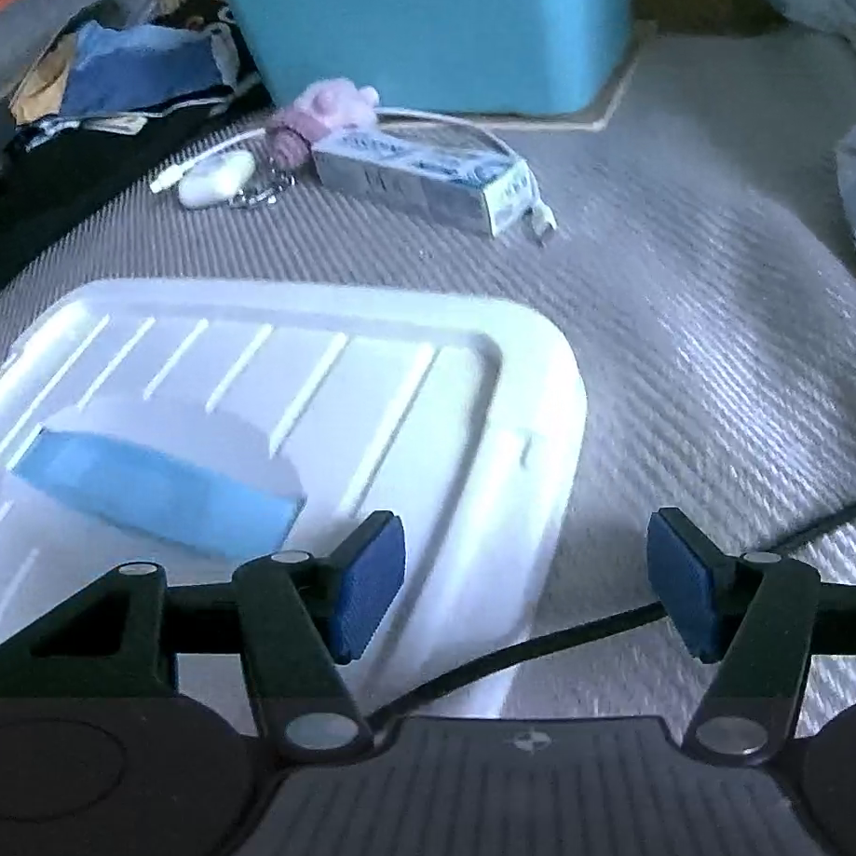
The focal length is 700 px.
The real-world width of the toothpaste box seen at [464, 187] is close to 0.033 metres.
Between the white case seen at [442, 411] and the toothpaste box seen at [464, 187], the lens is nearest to the white case.
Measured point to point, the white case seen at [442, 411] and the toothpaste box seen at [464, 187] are 0.119 metres apart.
